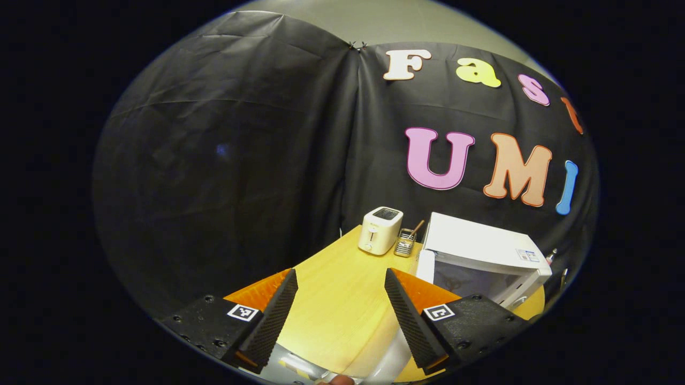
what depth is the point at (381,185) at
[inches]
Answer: 32.4 inches.
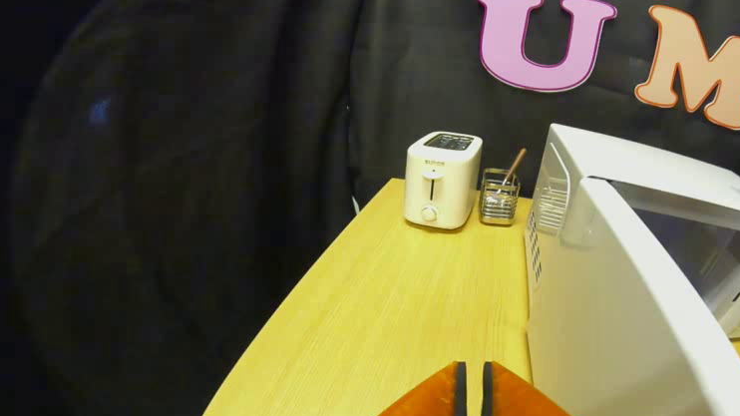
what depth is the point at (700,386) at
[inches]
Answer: 1.9 inches.
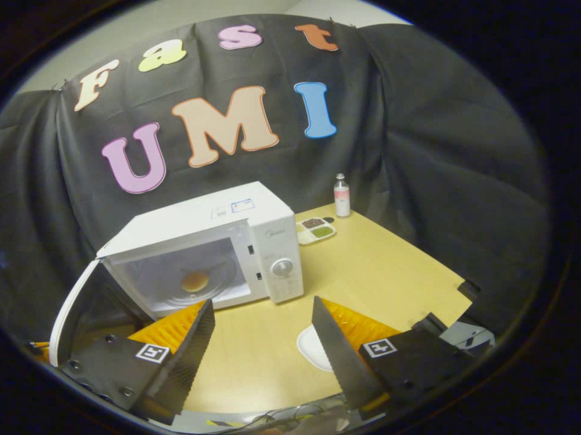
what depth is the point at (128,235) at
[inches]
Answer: 13.2 inches.
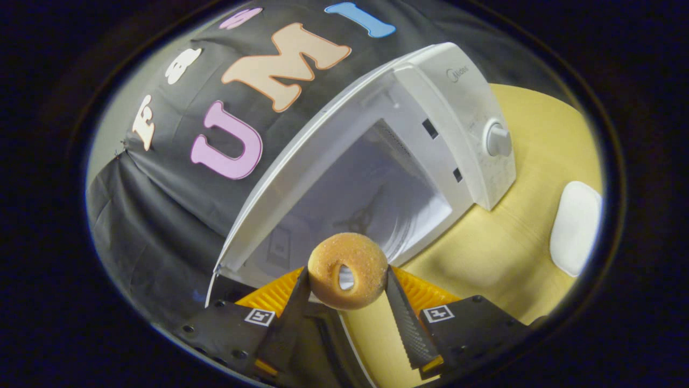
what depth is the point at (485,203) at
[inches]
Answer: 7.2 inches.
